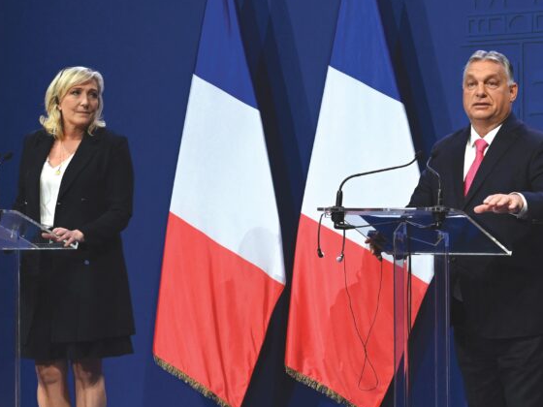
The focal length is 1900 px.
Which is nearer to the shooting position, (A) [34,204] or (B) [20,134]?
(A) [34,204]

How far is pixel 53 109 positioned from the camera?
725 centimetres

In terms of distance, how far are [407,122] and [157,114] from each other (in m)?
1.87

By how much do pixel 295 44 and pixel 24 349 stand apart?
2.51 m

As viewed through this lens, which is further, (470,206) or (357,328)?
(357,328)

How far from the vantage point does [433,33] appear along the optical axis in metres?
8.33

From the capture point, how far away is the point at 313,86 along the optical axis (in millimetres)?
8787

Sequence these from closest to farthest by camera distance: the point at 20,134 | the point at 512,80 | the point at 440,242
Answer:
the point at 440,242, the point at 512,80, the point at 20,134

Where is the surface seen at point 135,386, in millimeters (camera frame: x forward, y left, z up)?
(9456, 677, -908)

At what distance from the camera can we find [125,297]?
23.2ft

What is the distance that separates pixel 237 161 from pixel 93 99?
1.29 meters

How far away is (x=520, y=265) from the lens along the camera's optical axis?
548cm

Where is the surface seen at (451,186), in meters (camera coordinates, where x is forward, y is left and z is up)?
(5.73, -0.54, 0.05)

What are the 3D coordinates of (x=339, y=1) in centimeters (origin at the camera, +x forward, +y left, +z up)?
(874, -31, 93)

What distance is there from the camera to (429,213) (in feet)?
15.5

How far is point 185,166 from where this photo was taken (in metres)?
8.55

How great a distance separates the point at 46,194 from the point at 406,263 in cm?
244

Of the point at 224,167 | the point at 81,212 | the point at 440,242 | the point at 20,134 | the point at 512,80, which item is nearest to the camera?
the point at 440,242

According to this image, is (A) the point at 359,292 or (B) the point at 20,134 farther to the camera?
(B) the point at 20,134

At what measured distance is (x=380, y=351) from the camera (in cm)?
788

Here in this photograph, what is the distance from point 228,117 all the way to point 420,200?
2591 mm

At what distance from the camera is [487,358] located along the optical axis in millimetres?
5624

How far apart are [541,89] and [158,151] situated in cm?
225
